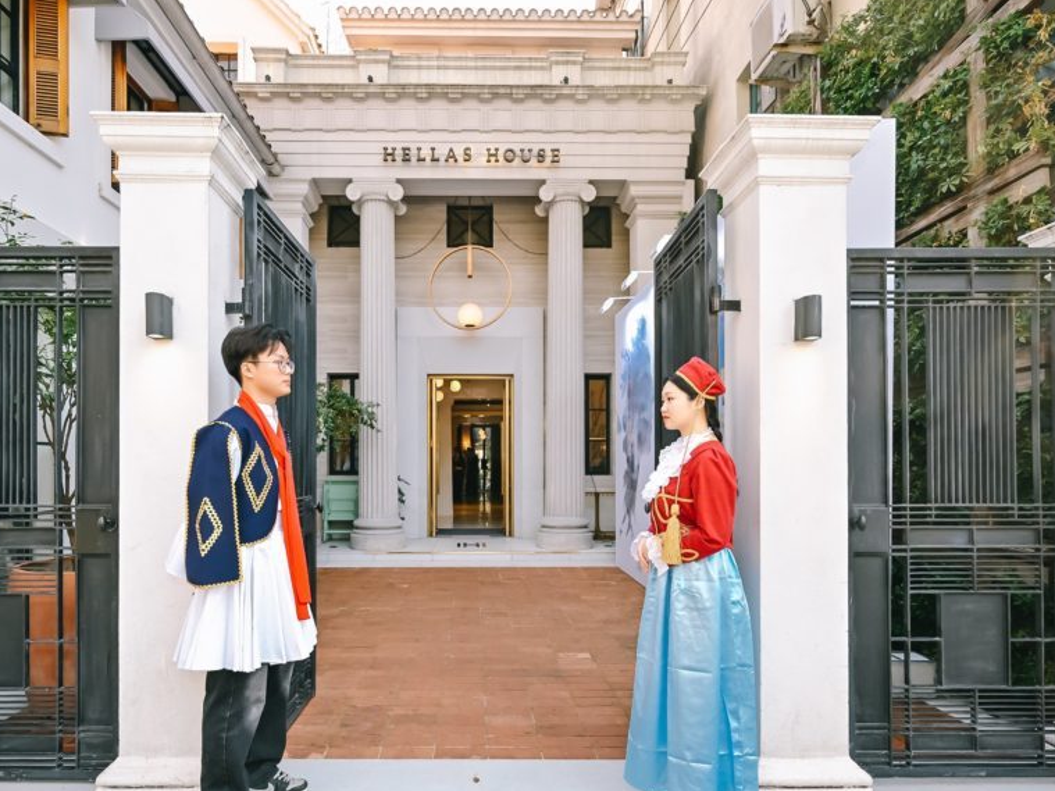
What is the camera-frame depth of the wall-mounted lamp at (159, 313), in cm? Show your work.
Opposite edges: (159, 291), (159, 340)
Actual size across the line of sight ≈ 20.1 cm
Apparent size = 340 - 291 = 49 px
Focal length ≈ 740 px
Distance = focal length · actual size / apparent size = 740 · 20.1 / 49 = 303.6 cm
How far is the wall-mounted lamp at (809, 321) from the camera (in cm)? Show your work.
Opposite edges: (807, 294), (807, 342)
Actual size across the line of sight ≈ 19.8 cm
Apparent size = 342 - 294 = 48 px
Distance = focal length · actual size / apparent size = 740 · 19.8 / 48 = 305.2 cm
